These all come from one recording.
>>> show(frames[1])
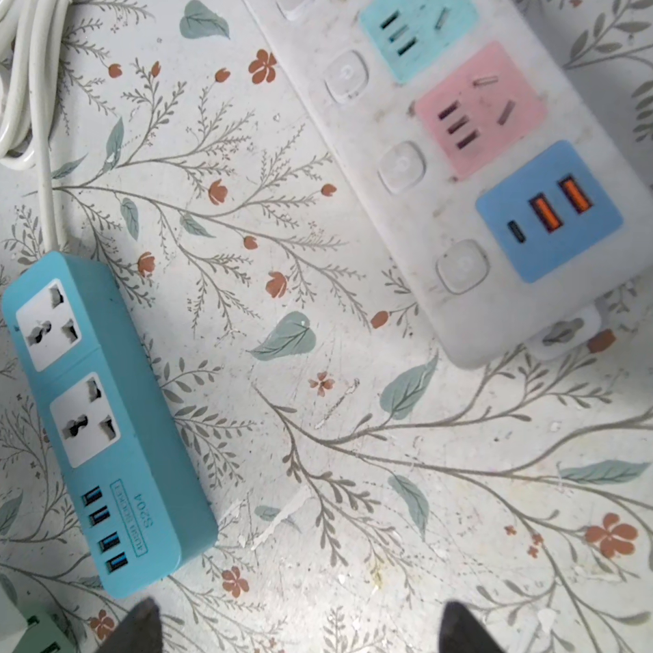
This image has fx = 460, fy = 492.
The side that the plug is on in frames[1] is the right.
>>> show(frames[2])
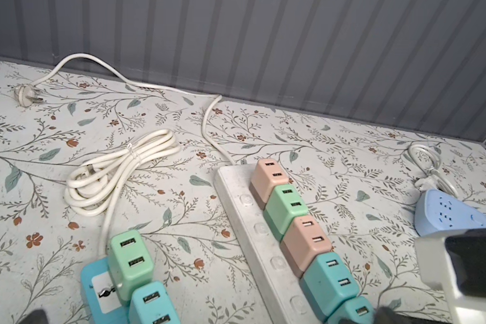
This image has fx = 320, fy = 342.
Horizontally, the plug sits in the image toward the left.
